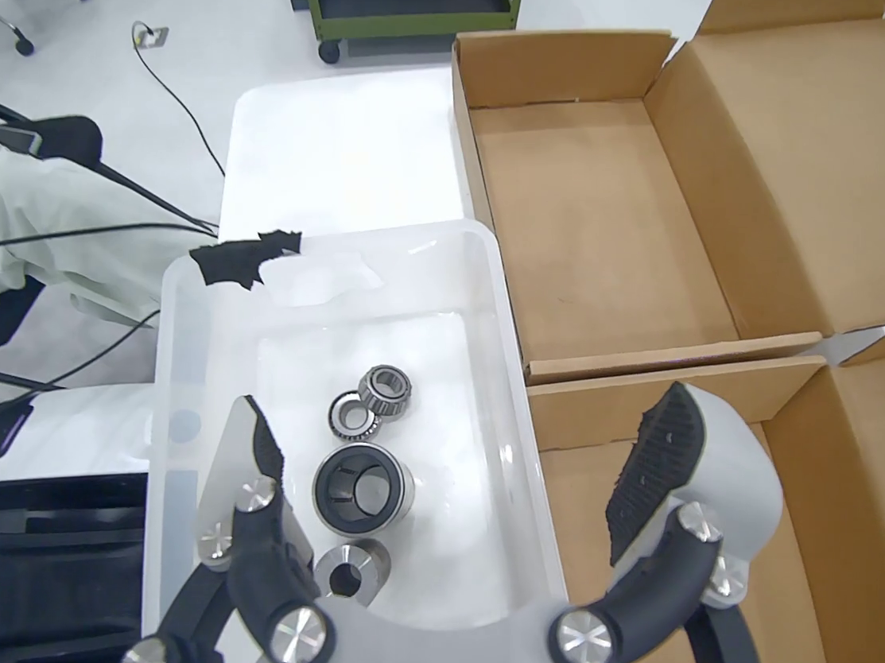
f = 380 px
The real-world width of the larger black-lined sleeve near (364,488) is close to 5.0 cm.
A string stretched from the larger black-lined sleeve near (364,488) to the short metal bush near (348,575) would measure 4.8 cm.
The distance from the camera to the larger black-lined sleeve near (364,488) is 22.1 cm.
